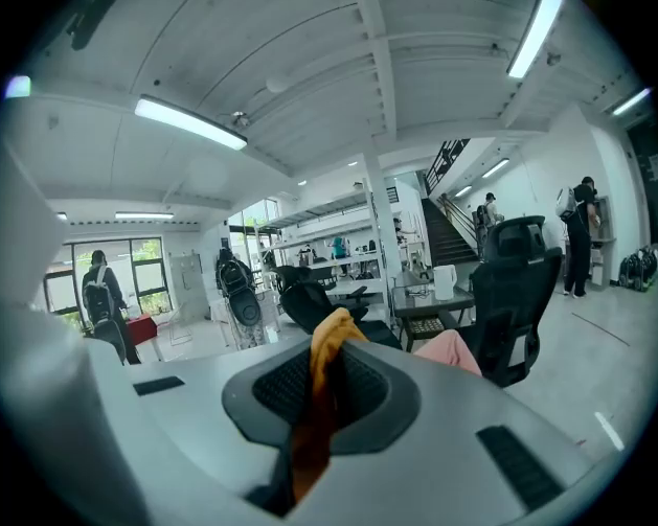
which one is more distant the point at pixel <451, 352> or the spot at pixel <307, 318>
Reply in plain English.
The spot at pixel <307, 318>, I'd say.
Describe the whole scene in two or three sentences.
A wide-angle view shows a bright indoor workspace with a white ceiling, large windows on the left and a staircase towards the back. Several people wearing backpacks are standing around the room, among office chairs, tables and shelving. In the foreground, an orange cloth hangs over a dark mesh surface.
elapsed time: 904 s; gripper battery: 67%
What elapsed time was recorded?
The recorded elapsed time was 904 s.
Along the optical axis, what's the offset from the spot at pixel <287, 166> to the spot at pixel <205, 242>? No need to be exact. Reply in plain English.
1.6 meters.
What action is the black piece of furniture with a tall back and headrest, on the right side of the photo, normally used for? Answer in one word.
Sitting
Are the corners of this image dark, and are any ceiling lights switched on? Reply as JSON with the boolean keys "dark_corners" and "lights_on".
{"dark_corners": true, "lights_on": true}
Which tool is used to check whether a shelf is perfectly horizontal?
A spirit level
